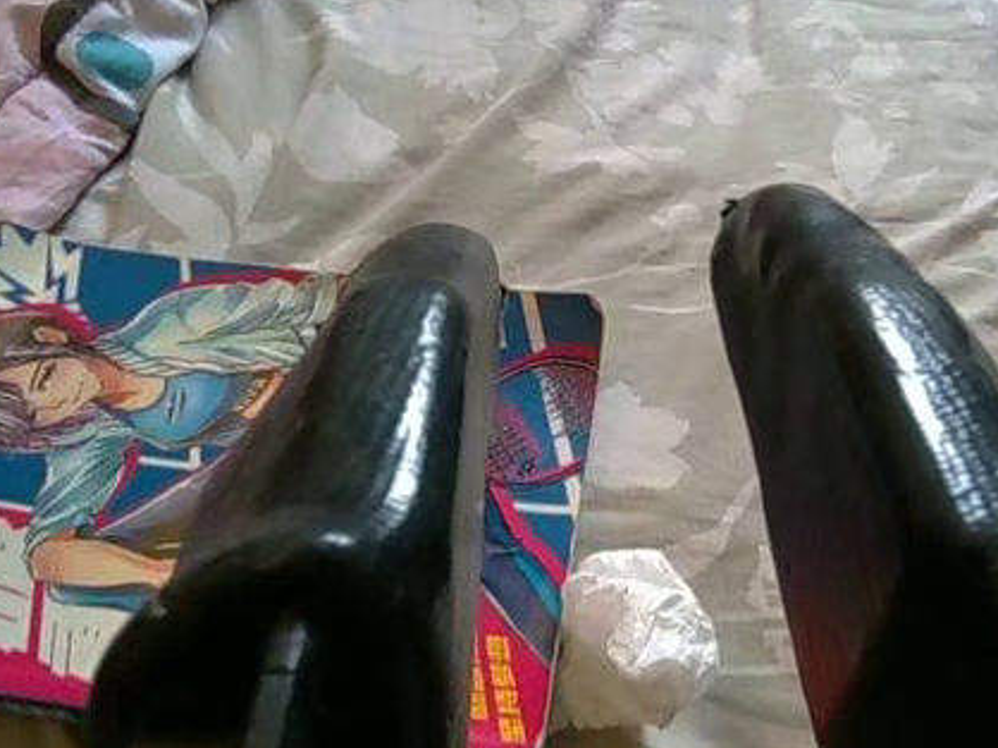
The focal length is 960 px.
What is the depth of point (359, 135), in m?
0.397
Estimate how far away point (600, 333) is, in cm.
31.1
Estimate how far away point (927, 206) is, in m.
0.390
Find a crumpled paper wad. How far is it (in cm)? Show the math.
Location: (633, 639)
Edges: (637, 550), (637, 727)
Apparent size = 727 - 550 = 177 px
Actual size ≈ 4.4 cm
Depth = focal length × actual size / apparent size = 960 × 4.4 / 177 = 23.9 cm
